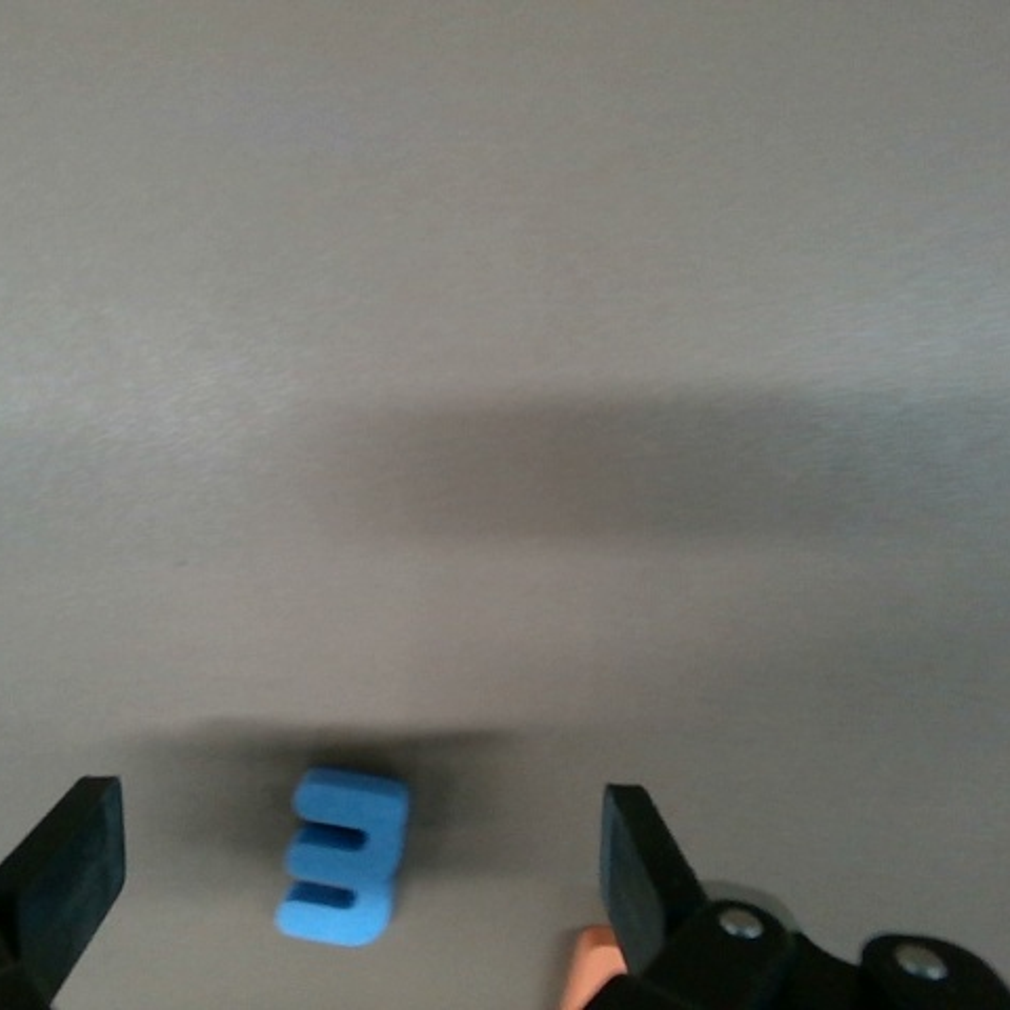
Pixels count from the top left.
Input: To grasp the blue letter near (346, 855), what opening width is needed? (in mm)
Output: approx. 24 mm
